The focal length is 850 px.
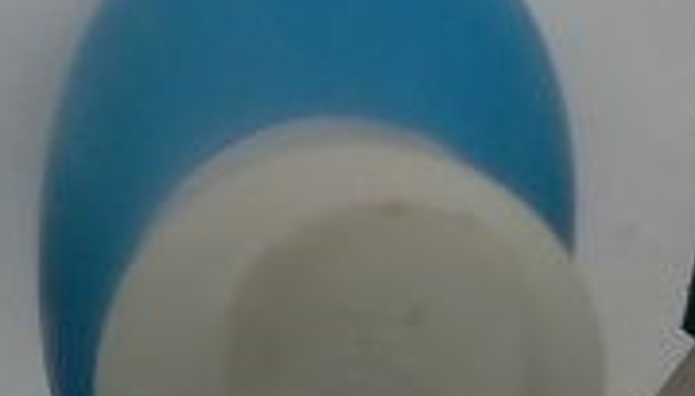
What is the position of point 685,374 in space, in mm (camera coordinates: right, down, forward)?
(155, 81, 425)

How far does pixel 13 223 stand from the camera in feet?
0.77

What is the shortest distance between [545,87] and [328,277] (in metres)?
0.21

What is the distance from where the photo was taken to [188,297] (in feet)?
0.16

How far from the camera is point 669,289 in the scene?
0.27 m

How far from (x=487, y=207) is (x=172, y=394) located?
0.068 ft

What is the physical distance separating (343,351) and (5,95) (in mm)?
207

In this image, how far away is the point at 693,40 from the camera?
0.821ft

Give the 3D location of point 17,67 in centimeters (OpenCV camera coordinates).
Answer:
(-9.2, -3.6, 22.3)

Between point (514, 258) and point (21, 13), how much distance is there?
0.678 ft

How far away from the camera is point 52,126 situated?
22.7 cm

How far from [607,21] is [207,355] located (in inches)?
8.72

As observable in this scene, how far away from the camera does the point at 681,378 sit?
0.42 metres

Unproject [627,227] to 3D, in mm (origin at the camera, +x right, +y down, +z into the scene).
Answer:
(81, 8, 262)

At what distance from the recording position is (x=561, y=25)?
9.58 inches

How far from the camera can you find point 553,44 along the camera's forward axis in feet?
0.80

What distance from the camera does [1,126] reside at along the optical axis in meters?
0.23
